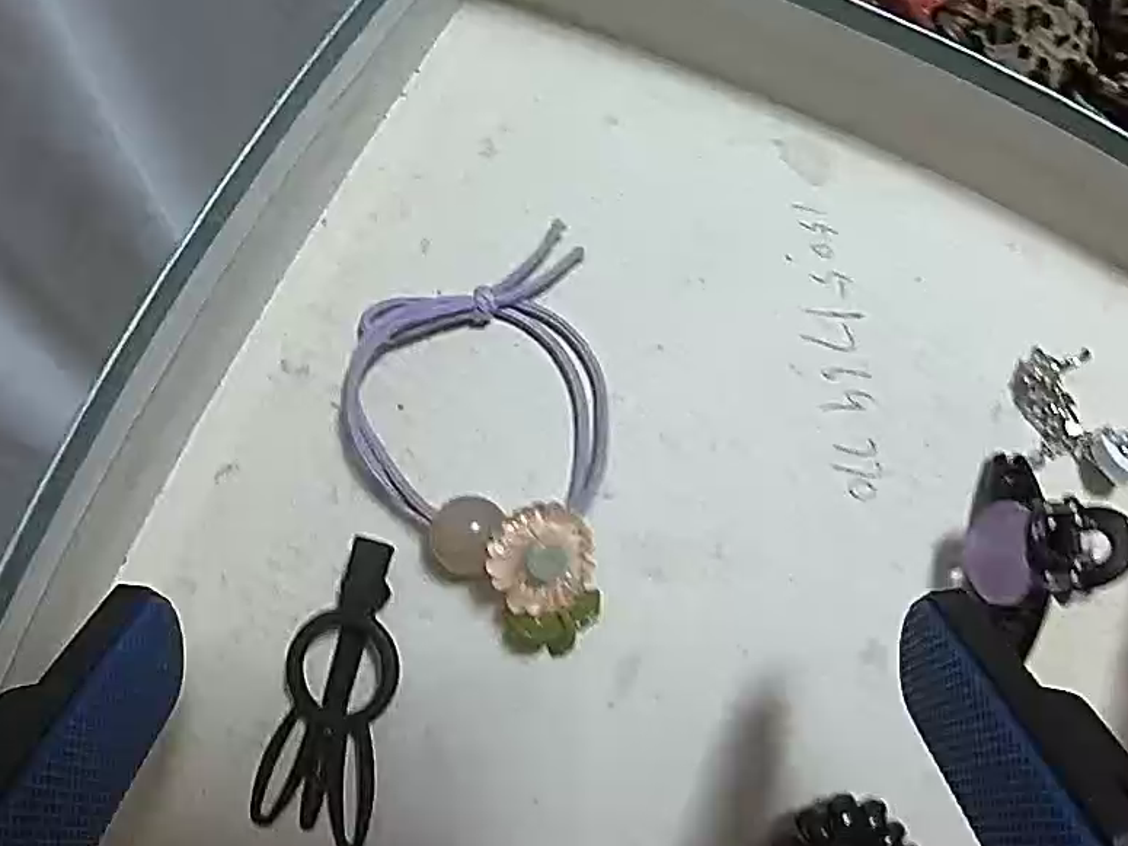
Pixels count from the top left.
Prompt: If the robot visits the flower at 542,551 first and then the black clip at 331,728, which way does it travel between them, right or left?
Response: left

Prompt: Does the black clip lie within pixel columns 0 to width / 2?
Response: yes

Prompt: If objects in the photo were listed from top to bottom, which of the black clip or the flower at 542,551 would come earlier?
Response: the flower

